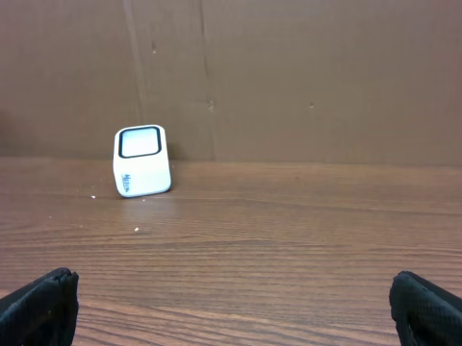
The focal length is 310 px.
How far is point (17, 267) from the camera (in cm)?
38.2
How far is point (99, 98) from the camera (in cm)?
64.6
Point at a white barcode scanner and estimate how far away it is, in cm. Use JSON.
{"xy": [142, 178], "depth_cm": 51.5}
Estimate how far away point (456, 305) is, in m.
0.07
